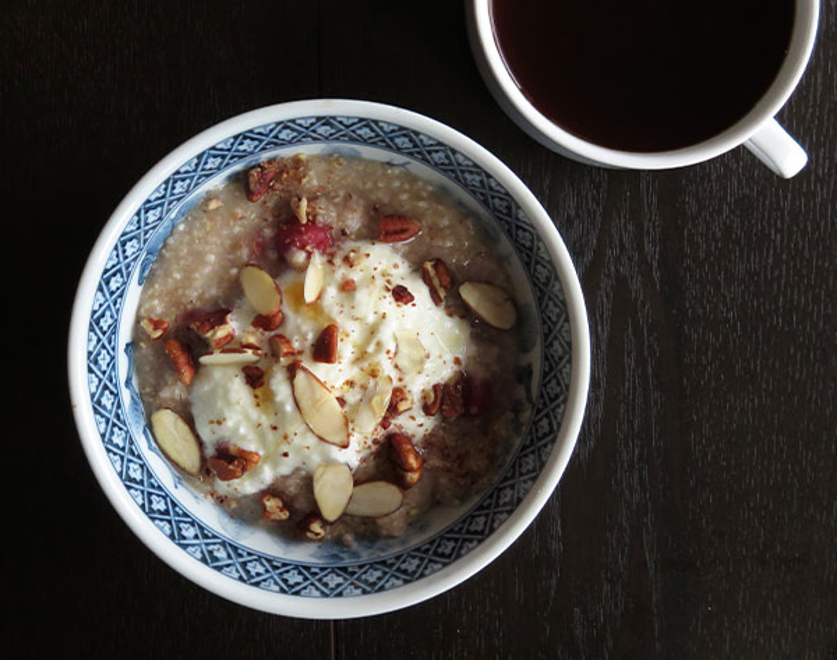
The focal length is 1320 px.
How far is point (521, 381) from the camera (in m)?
0.393
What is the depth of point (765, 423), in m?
0.428
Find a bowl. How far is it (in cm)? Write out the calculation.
Pixel: (261, 551)
Opposite edges: (156, 551), (512, 175)
Span in pixels = √((512 - 156)² + (551 - 175)²) = 518 px
True span ≈ 14.7 cm
Depth = focal length · true span / span in pixels = 1320 · 14.7 / 518 = 37.5 cm
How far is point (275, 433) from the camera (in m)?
0.383
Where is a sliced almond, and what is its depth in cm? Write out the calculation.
Pixel: (320, 408)
Opposite edges: (296, 367), (343, 445)
Span in pixels = √((343 - 296)² + (445 - 367)²) = 91 px
True span ≈ 2.6 cm
Depth = focal length · true span / span in pixels = 1320 · 2.6 / 91 = 37.7 cm
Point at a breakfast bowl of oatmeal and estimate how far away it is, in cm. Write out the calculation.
Pixel: (328, 360)
Opposite edges: (102, 482), (558, 239)
Span in pixels = √((558 - 102)² + (482 - 239)²) = 517 px
True span ≈ 15.0 cm
Depth = focal length · true span / span in pixels = 1320 · 15.0 / 517 = 38.3 cm
